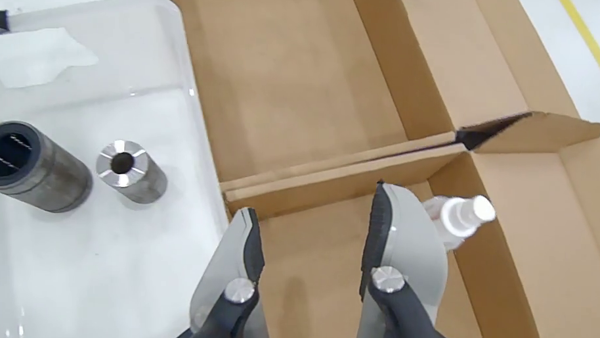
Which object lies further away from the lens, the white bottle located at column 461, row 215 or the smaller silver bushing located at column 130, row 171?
smaller silver bushing
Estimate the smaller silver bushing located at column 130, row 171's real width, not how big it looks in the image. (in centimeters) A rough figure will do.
4
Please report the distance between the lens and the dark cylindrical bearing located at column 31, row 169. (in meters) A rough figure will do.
0.21
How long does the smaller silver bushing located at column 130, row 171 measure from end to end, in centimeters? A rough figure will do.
6
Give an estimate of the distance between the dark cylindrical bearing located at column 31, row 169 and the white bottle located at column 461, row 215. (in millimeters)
288
